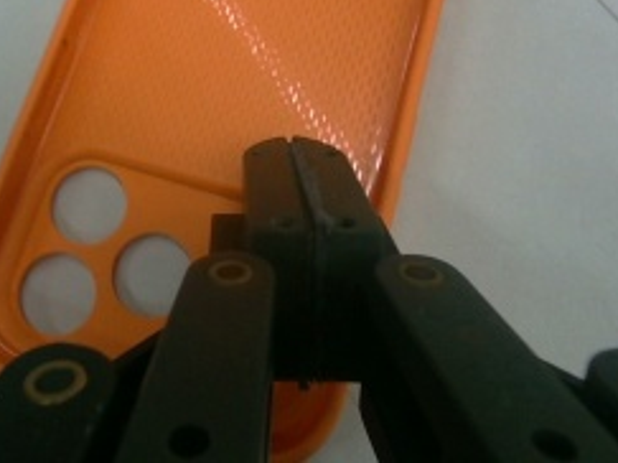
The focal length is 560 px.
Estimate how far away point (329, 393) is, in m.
0.091
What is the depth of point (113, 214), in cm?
11.9
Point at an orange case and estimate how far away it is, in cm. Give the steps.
Pixel: (245, 36)
Edges: (42, 68), (406, 153)
Apparent size = √((406 − 42)² + (153 − 68)²) = 374 px
Actual size ≈ 7.8 cm
Depth = focal length × actual size / apparent size = 560 × 7.8 / 374 = 11.7 cm
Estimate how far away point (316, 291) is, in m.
0.074
